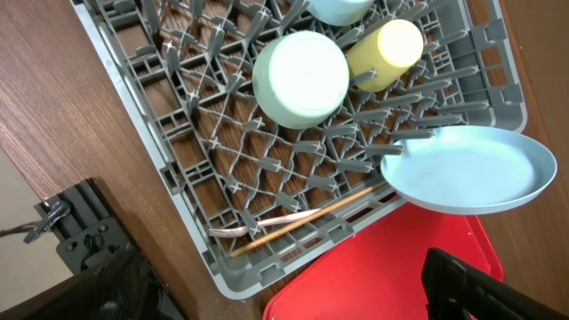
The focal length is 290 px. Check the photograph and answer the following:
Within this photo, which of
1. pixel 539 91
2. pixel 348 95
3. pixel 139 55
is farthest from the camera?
pixel 539 91

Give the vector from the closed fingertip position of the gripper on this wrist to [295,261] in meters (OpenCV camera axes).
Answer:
(0.012, 0.082, 0.235)

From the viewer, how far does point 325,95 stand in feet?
1.073

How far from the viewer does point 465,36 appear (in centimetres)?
44.4

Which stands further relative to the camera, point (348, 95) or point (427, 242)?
point (427, 242)

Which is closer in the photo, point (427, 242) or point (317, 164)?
point (317, 164)

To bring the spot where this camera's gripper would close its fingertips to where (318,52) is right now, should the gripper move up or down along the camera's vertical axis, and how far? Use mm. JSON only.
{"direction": "up", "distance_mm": 154}

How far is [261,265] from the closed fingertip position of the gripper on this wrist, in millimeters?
273

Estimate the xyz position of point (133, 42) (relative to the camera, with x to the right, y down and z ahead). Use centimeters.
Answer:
(-18.4, -14.2, 34.6)

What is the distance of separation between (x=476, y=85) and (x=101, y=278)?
1.807ft

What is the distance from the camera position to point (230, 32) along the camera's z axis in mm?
379

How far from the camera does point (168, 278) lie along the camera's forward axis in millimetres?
382

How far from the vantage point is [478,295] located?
0.068 meters

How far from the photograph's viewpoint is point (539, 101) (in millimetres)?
562

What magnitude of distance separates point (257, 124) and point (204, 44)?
12.8 centimetres

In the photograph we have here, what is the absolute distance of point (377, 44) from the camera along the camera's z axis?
335 millimetres

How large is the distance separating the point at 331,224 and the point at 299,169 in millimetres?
93

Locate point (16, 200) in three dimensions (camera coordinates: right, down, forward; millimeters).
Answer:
(-311, 47, 330)

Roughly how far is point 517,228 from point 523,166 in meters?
0.310

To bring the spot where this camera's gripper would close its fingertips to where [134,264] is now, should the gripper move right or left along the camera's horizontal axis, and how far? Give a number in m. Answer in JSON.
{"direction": "left", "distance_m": 0.046}

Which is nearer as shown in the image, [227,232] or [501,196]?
[501,196]

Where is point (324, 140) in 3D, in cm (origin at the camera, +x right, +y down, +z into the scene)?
(5.5, -2.9, 41.9)

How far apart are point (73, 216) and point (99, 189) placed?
0.039 metres

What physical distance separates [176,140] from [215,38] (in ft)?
0.438

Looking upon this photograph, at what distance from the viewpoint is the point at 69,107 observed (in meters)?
0.339

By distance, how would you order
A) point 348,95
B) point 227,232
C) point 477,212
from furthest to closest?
point 348,95, point 227,232, point 477,212

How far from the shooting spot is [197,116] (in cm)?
37.5
